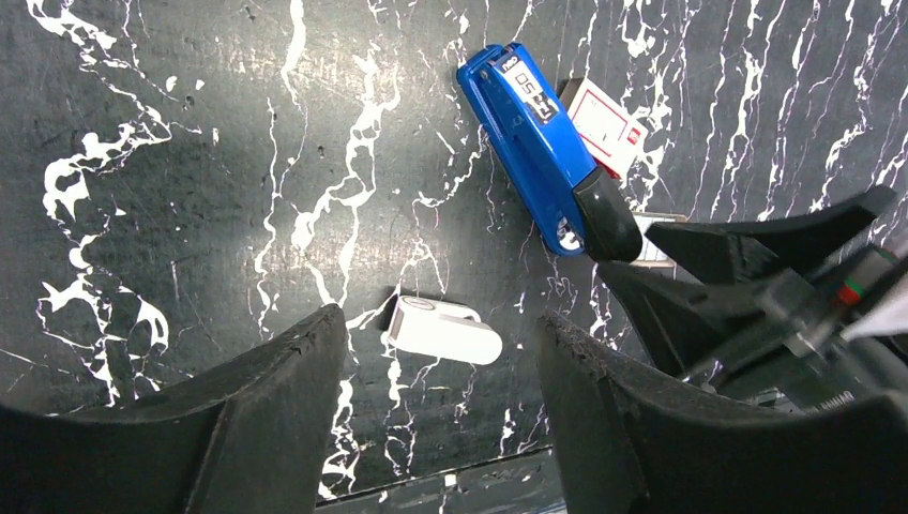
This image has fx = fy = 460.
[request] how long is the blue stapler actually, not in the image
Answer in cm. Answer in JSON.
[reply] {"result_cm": 14.0}
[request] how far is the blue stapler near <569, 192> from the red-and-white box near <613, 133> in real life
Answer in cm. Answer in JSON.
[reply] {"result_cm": 7.3}
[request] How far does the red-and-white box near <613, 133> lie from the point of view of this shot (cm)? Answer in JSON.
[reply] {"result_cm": 30.6}
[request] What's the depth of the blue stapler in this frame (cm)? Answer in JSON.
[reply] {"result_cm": 26.6}
